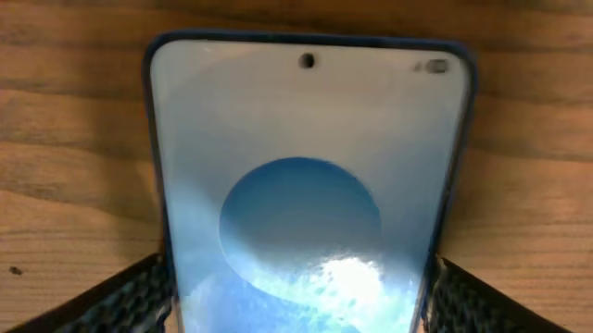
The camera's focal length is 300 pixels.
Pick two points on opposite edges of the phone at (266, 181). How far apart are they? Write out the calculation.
True span ≈ 8.0 cm
Opposite edges: (158, 181), (453, 181)
Apparent span = 453 - 158 = 295 px
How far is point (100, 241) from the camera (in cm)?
9.4
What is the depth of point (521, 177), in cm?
8.4
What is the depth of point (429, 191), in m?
0.080
